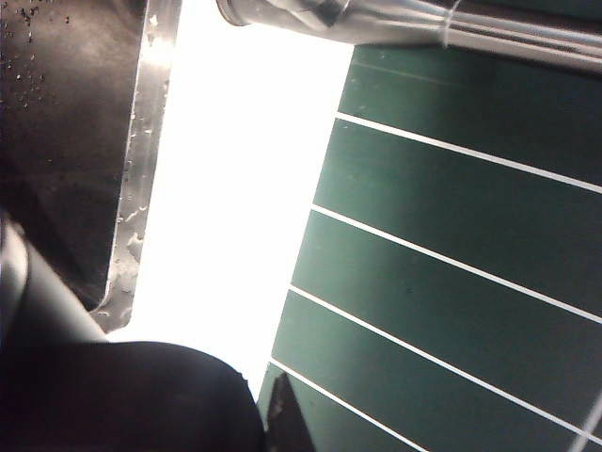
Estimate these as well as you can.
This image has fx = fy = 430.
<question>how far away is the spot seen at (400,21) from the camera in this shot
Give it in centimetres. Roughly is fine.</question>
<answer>22</answer>
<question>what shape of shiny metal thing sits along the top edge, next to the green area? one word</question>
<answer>Tube</answer>
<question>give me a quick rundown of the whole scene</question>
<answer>A dark green surface with white lines fills the right side, beside an overexposed white strip. A shiny metal tube runs along the top, and a dark area with a wet metal rim is at the left. A large black rounded shape blocks the bottom left corner.</answer>
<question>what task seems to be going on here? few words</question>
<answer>Unclear, maybe work around a sink</answer>
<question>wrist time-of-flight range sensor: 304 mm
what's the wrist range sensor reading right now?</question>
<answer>The wrist range sensor reads 304 mm.</answer>
